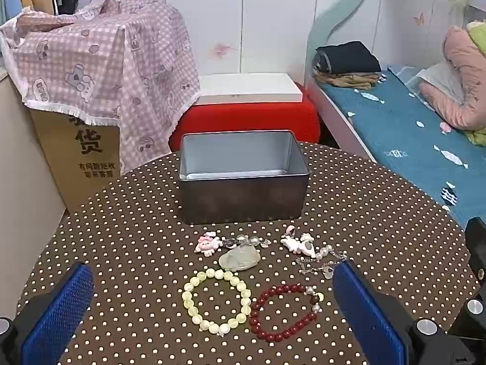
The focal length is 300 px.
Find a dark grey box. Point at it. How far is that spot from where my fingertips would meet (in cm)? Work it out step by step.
Where the fingertips would meet: at (215, 259), depth ≈ 13.1 cm
Dark grey box: at (248, 189), depth ≈ 33.1 cm
Forward = object depth - fingertip depth = 33.1 - 13.1 = 20.0 cm
Right of the fingertips ≈ 3.6 cm
Down from the fingertips ≈ -2.5 cm
Distance = √(forward² + right² + down²) = √(20.0² + 3.6² + (-2.5)²) = 20.5 cm
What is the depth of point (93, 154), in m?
1.075
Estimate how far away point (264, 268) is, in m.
0.309
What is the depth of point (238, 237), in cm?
33.3
